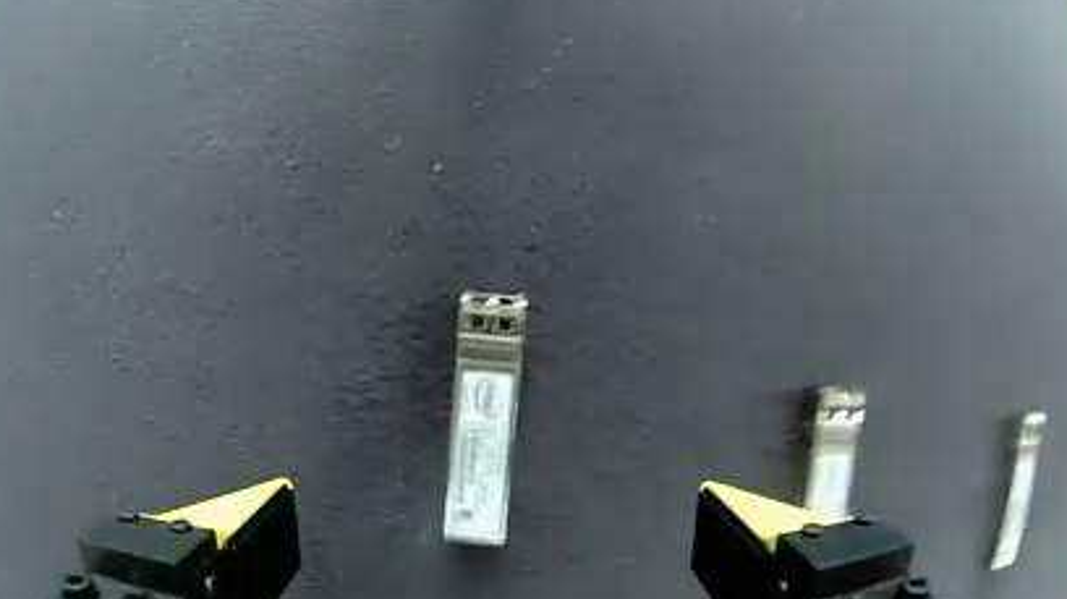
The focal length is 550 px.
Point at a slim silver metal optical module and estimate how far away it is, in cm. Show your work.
Pixel: (487, 317)
Endpoints: (474, 542), (494, 294)
Apparent span = sqrt((494 - 474)^2 + (542 - 294)^2) = 249 px
Real span ≈ 5.8 cm
Distance = focal length * real span / apparent span = 550 * 5.8 / 249 = 12.8 cm
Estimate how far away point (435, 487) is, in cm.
12.2
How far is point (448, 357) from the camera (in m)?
0.127
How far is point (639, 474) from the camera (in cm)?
12.4
